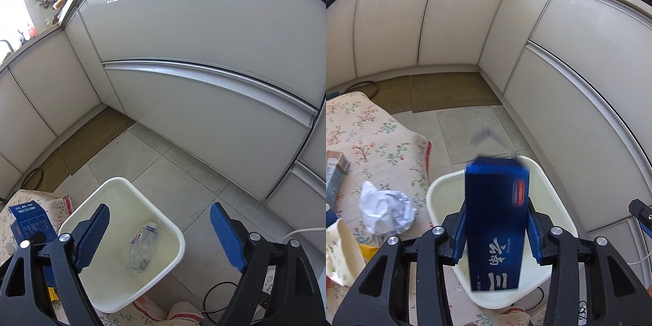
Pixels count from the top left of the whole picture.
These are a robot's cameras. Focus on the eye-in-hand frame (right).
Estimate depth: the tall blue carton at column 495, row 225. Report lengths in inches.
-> 3 in
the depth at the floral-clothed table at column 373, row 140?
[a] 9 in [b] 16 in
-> [a]
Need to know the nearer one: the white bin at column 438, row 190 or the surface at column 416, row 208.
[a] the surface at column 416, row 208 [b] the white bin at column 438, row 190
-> [a]
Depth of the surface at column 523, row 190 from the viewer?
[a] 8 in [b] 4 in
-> [b]
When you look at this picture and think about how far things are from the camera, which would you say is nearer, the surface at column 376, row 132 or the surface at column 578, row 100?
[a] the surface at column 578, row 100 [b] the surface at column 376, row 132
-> [b]
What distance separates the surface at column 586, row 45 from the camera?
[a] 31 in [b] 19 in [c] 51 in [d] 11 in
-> [d]
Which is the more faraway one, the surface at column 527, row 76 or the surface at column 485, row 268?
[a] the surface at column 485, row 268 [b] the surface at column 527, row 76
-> [b]
